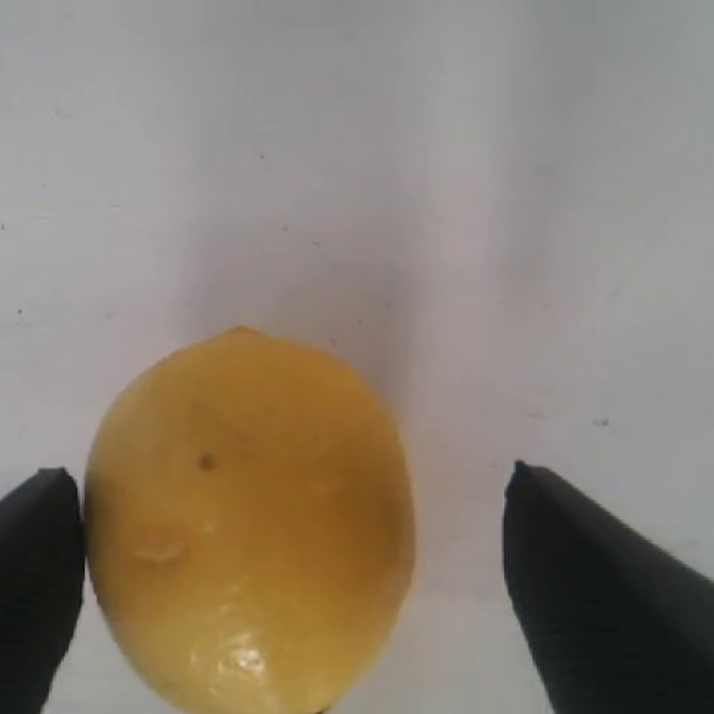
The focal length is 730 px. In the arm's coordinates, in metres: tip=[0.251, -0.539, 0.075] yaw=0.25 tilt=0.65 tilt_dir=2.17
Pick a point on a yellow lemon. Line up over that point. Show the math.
Yellow lemon: pixel (250, 521)
Where the gripper would land: (294, 519)
Gap right in the image ≈ 0.000 m
Gap up in the image ≈ 0.000 m
Image right, in the arm's axes = (cos(yaw), sin(yaw)) = (cos(0.25), sin(0.25)) = (0.969, 0.247)
Image up, in the arm's axes = (-sin(yaw), cos(yaw)) = (-0.247, 0.969)
Move = gap right × image right + gap up × image up = 0.000 × (0.969, 0.247) + 0.000 × (-0.247, 0.969) = (0.000, 0.000) m
New position = tip + move = (0.251, -0.539) + (0.000, 0.000) = (0.251, -0.539) m
Length of the move = √(0.000² + 0.000²) = 0.000 m
Lined up before moving (within 0.02 m)? 0.000 < 0.02, so yes
